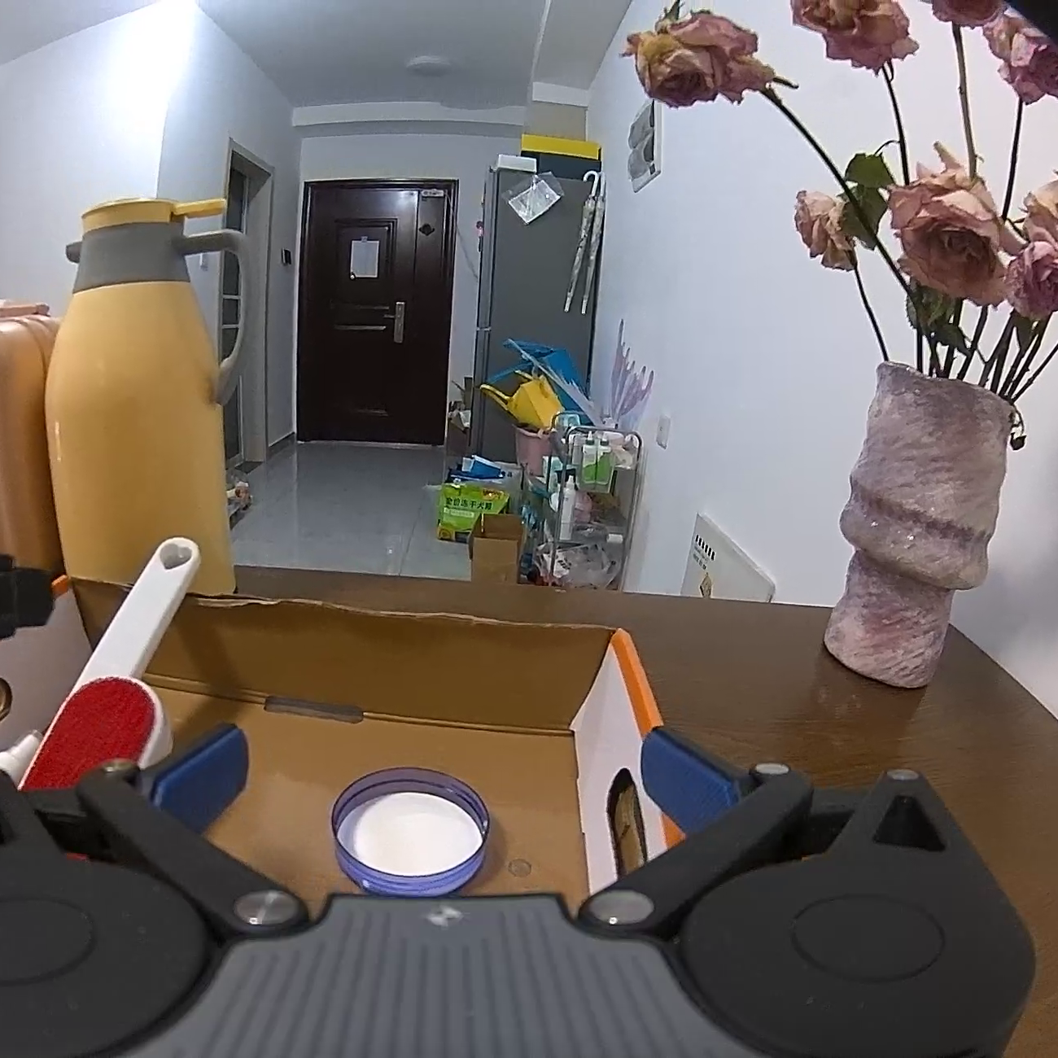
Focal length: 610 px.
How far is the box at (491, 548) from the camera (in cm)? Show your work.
Physical span ≈ 18.2 cm
Endpoints: (469, 548), (522, 548)
Span in pixels = 522 - 469 = 53 px
Depth = focal length * physical span / span in pixels = 610 * 18.2 / 53 = 209.5 cm
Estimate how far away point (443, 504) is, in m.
2.744
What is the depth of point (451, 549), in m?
2.769
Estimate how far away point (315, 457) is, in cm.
429.3
